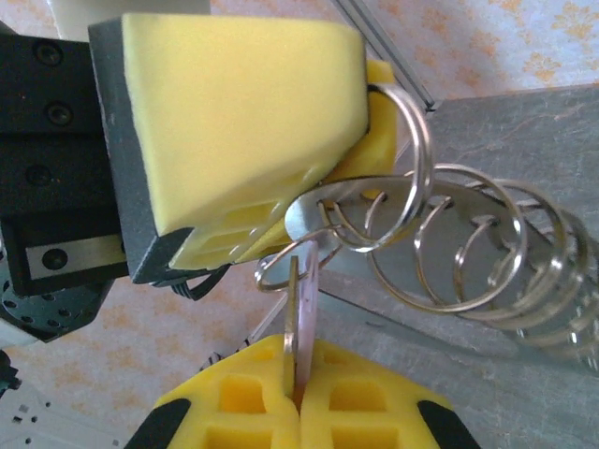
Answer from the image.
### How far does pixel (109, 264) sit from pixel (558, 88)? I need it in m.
0.659

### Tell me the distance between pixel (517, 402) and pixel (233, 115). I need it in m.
0.402

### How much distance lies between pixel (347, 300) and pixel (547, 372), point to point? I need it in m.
0.286

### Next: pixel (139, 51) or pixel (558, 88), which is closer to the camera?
pixel (139, 51)

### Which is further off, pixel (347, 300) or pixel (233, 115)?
pixel (347, 300)

